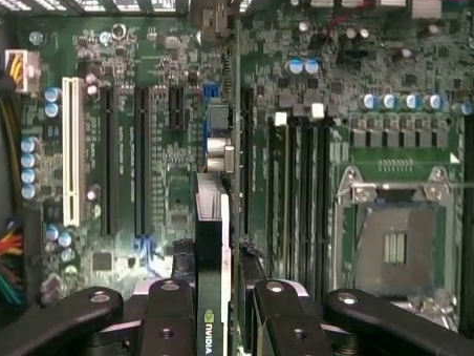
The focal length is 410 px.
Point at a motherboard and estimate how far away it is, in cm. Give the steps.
Position in the image: (349, 110)
Opposite edges: (23, 135), (468, 157)
Apparent span = √((468 - 23)² + (157 - 135)²) = 446 px
Real span ≈ 27.7 cm
Depth = focal length × real span / apparent span = 410 × 27.7 / 446 = 25.5 cm
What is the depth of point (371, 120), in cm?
25.5
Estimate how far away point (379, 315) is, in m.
0.092
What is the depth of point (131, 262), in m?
0.253
